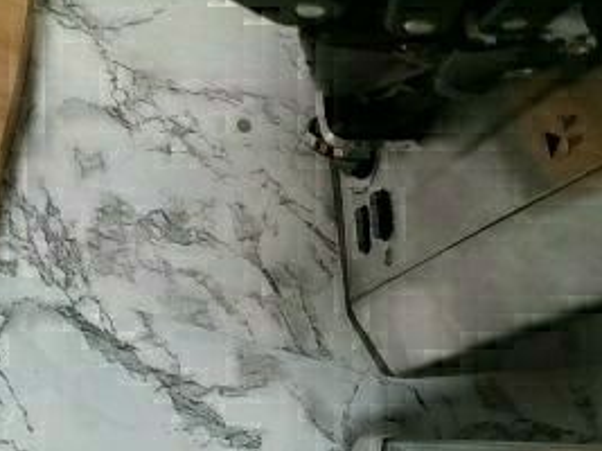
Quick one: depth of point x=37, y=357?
Roughly 237 millimeters from the viewpoint.
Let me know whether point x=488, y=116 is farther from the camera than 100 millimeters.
Yes
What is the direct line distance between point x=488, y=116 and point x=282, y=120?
roughly 137 millimeters
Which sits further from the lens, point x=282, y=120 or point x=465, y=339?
I think point x=282, y=120.
